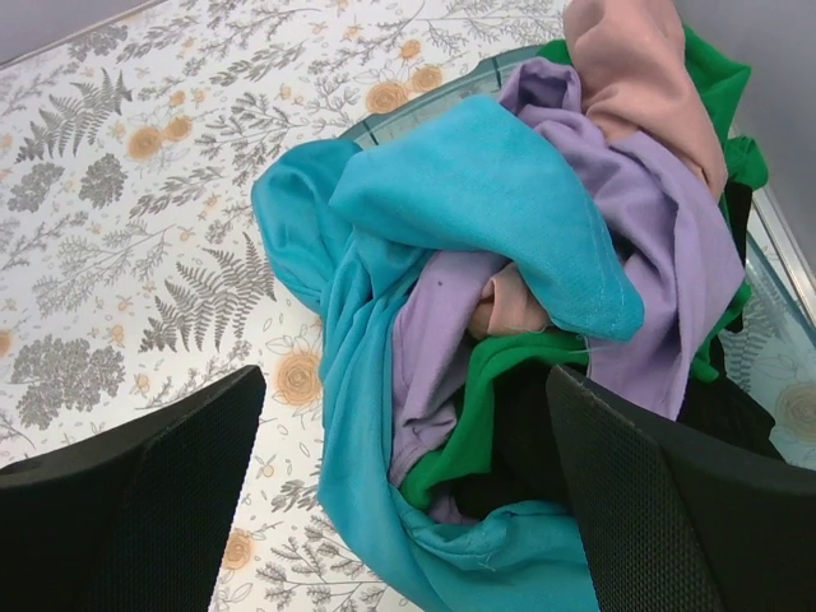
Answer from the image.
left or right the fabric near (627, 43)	Right
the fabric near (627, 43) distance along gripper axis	7.4in
